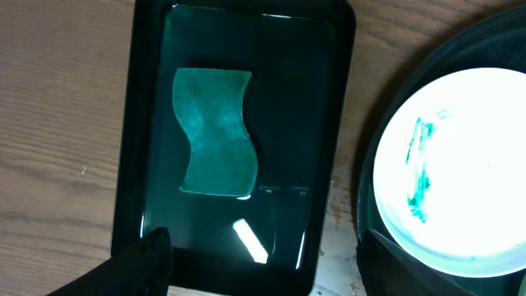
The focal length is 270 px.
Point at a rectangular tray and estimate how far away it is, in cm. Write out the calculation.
Pixel: (297, 123)
Edges: (122, 130), (333, 152)
Size in pixels = sqrt((333 - 122)**2 + (152 - 130)**2) = 212 px
Real size ~ 19.7 cm
Distance = focal length * real size / size in pixels = 270 * 19.7 / 212 = 25.1 cm
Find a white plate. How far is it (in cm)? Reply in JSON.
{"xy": [460, 181], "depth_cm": 25.4}
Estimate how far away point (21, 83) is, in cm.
28.5
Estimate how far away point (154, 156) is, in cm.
27.6
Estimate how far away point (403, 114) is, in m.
0.242
